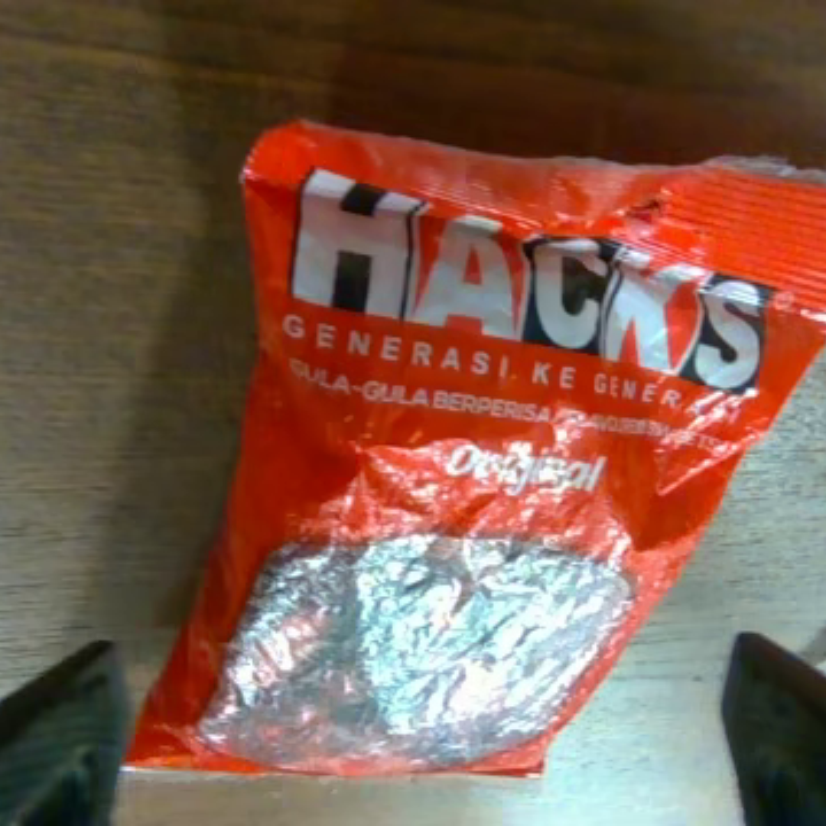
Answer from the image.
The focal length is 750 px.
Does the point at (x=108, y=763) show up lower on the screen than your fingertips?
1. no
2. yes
2
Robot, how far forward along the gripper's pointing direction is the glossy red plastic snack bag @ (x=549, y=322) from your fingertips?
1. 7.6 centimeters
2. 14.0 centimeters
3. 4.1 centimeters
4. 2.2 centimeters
3
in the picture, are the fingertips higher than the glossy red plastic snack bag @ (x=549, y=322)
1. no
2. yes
1
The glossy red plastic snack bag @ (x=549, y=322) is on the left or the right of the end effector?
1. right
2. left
1
